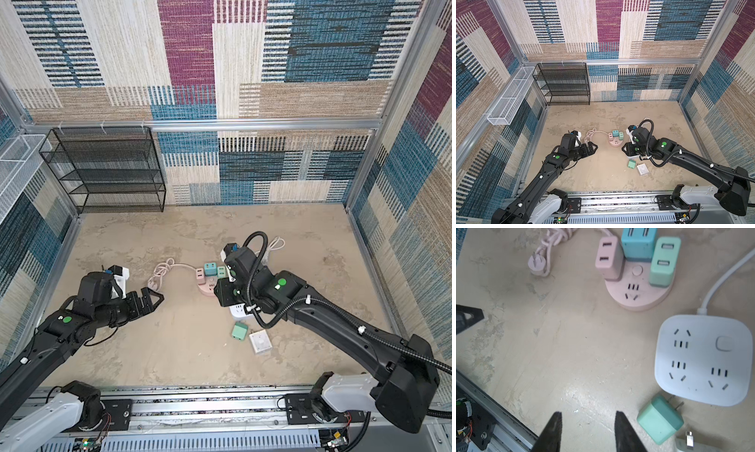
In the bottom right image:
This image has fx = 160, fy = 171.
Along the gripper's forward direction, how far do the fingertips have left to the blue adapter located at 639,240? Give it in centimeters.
15.3 centimeters
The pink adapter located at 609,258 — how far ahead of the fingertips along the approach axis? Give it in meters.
0.158 meters
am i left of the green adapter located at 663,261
yes
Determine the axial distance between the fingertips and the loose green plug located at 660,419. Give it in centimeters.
7.3 centimeters
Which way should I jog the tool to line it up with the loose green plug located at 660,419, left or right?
right
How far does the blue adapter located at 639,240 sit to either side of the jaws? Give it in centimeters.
6.4 centimeters to the right
